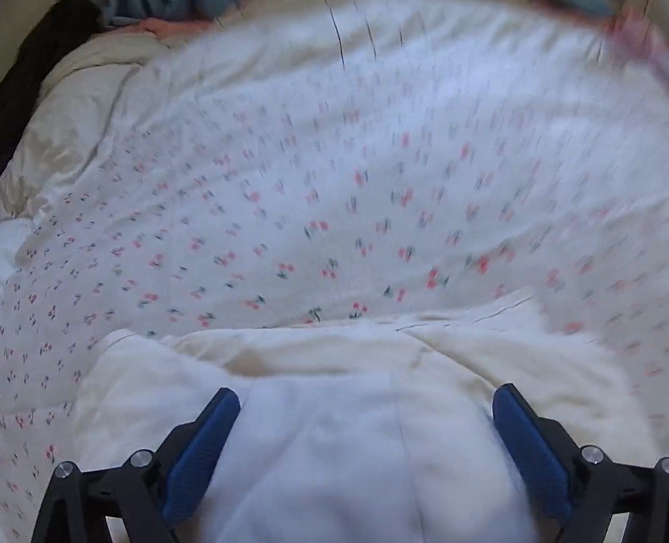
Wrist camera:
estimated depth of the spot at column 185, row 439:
7.8 centimetres.
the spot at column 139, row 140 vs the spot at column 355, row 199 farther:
The spot at column 139, row 140.
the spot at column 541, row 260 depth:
21.9 centimetres.
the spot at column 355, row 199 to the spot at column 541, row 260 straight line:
16.5 centimetres.
